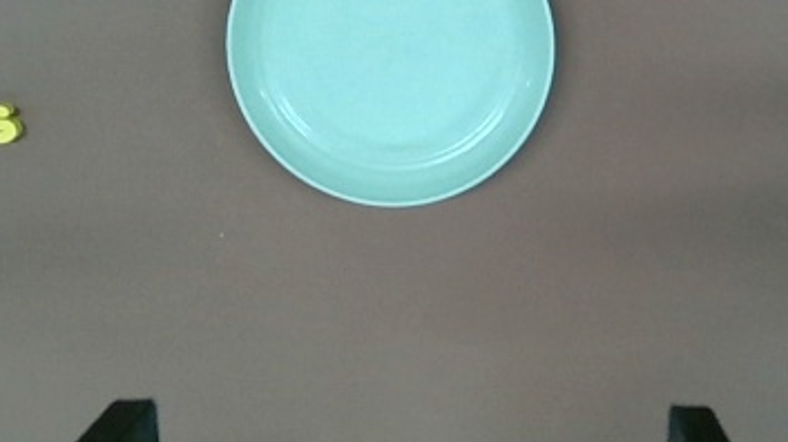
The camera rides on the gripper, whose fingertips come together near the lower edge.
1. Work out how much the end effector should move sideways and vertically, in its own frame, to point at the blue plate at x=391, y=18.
0.040 meters left, 0.073 meters up
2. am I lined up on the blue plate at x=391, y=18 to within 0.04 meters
no
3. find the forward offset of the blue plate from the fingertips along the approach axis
approximately 0.386 meters
